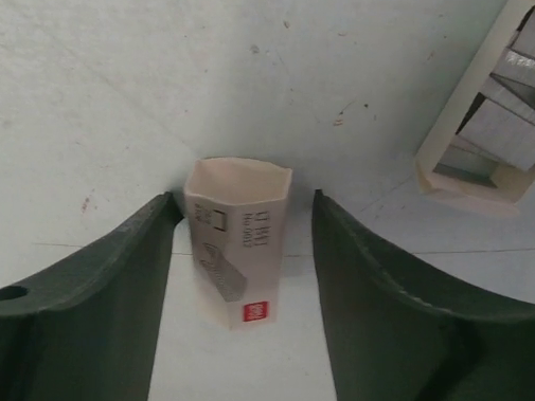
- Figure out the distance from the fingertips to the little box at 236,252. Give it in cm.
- 2.1 centimetres.
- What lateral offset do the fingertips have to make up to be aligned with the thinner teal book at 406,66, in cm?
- No thinner teal book in view, so I can't say.
